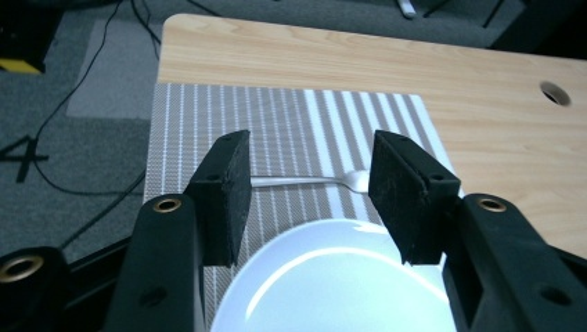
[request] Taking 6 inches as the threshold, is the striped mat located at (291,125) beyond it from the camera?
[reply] Yep
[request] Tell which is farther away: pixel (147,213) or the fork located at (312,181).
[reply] The fork located at (312,181)
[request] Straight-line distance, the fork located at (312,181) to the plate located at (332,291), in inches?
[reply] About 3.7 inches
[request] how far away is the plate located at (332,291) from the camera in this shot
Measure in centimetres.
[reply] About 23.0 centimetres
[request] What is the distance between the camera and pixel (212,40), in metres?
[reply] About 0.342 metres
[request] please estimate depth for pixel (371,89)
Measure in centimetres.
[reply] About 36.0 centimetres
